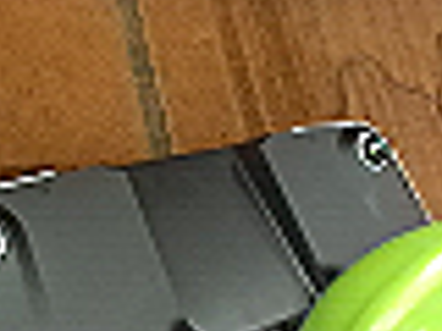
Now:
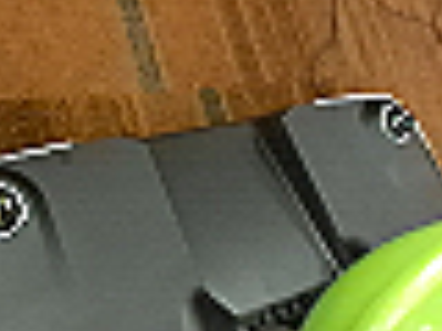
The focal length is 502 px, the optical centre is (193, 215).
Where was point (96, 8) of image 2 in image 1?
[109, 74]
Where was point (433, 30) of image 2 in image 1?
[438, 104]
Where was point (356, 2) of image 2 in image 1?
[363, 74]
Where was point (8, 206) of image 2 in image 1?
moved
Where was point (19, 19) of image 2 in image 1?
[34, 84]
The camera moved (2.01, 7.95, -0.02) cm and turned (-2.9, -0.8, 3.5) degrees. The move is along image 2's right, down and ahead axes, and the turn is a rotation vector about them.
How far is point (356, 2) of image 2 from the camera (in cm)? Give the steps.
Match in image 1: (363, 74)
Lens distortion: small
Corrected for the turn = (363, 74) rotated by (2.9, 0.8, -3.5) degrees = (364, 35)
Parallax in y = 35 − 2 = 33 px
Pixels from centre = 35 − 215 = -180 px
Depth = (focal length × move down − pixels from centre × move ahead) / parallax = (502 × 7.95 − (-180) × (-0.02)) / 33 = (3990.9 − 3.6) / 33 = 3987.3 / 33 = 120.8 cm
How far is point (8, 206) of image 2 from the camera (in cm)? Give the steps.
Match in image 1: it moved, so can't triangulate
Estimated depth ≈ 46.4 cm
